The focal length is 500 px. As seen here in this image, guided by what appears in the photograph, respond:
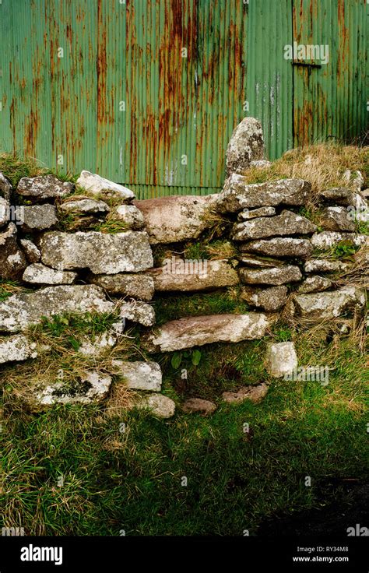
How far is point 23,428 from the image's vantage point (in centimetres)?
436

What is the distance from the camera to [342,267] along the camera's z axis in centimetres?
607

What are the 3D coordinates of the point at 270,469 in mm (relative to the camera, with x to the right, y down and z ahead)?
(788, 1672, 4621)

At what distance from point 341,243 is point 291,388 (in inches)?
75.0

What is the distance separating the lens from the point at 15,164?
5352 millimetres

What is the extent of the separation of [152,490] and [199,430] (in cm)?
80

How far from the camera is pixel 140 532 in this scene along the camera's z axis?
13.2 feet

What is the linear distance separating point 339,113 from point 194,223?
430 cm

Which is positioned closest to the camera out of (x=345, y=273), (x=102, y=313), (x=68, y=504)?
(x=68, y=504)

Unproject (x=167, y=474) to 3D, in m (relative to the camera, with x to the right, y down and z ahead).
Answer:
(-0.15, 1.67, 4.47)

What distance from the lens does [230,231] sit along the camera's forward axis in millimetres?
6078

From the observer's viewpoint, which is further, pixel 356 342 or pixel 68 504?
pixel 356 342

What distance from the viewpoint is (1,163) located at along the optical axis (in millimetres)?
5293

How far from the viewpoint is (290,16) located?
826 cm

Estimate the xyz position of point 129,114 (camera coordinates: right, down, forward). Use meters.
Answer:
(-0.87, -2.73, 8.02)

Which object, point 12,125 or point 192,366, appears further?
point 12,125

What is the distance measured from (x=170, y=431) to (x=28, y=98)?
621cm

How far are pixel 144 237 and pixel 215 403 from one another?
1900 mm

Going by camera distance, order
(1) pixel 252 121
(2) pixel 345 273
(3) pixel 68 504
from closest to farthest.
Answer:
1. (3) pixel 68 504
2. (2) pixel 345 273
3. (1) pixel 252 121

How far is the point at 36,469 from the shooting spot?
13.4 ft

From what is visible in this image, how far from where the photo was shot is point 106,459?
14.4ft

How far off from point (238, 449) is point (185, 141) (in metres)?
5.07

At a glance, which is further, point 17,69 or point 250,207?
point 17,69
